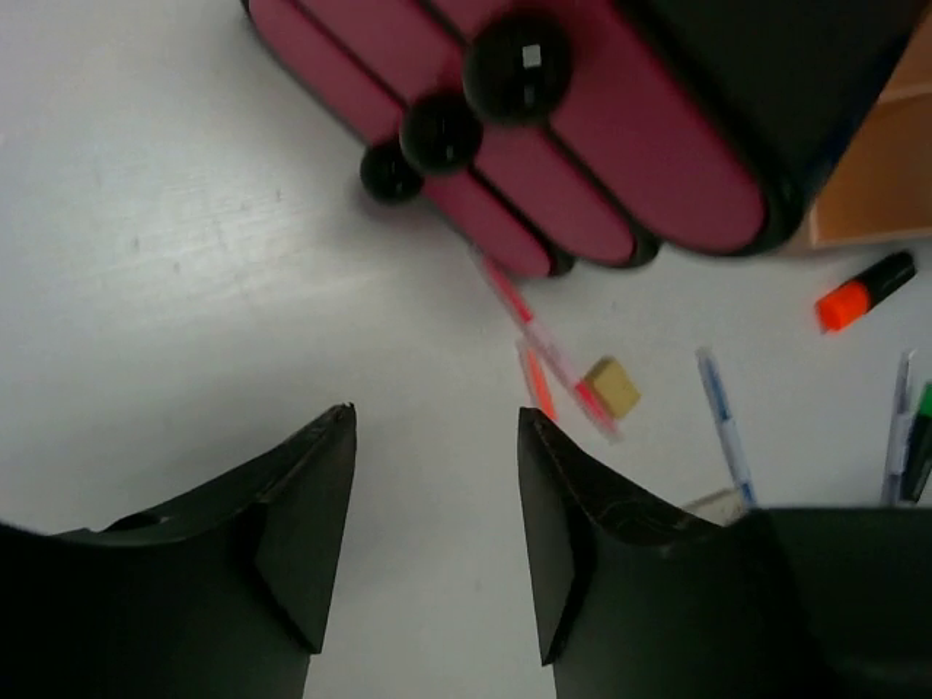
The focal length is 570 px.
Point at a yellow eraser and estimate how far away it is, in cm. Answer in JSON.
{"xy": [609, 382], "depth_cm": 34.4}
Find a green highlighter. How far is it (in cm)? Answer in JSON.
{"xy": [918, 472], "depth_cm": 46.3}
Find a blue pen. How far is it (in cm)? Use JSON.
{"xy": [717, 396], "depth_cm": 38.8}
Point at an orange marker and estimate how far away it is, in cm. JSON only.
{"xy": [535, 377], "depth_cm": 33.4}
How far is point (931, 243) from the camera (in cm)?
46.5
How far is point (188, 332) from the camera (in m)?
0.27
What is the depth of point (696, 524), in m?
0.08
